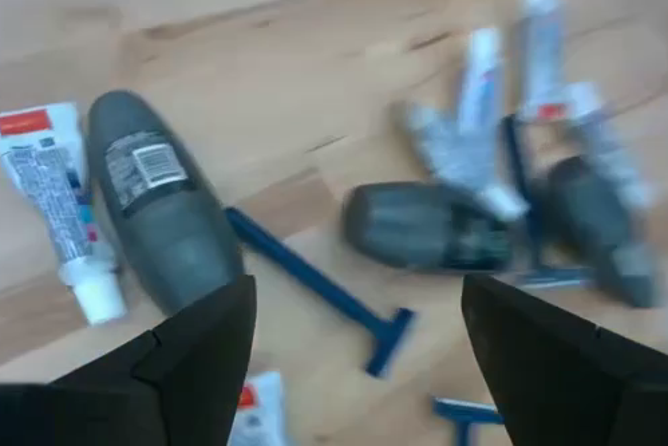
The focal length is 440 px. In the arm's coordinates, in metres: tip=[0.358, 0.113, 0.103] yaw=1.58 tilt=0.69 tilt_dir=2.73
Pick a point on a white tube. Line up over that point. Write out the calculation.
White tube: pixel (32, 135)
Going straight down, the gripper lands at: (272, 307)
Gap right in the image ≈ -0.111 m
Gap up in the image ≈ 0.070 m
Image right, in the arm's axes = (cos(yaw), sin(yaw)) = (cos(1.58), sin(1.58)) = (-0.009, 1.000)
Image up, in the arm's axes = (-sin(yaw), cos(yaw)) = (-1.000, -0.009)
Move = gap right × image right + gap up × image up = -0.111 × (-0.009, 1.000) + 0.070 × (-1.000, -0.009) = (-0.069, -0.112) m
Goal = tip + move = (0.358, 0.113) + (-0.069, -0.112) = (0.289, 0.001) m
Length of the move = √((-0.069)² + (-0.112)²) = 0.132 m
Lined up already (within 0.02 m)? 0.132 ≥ 0.02, so no
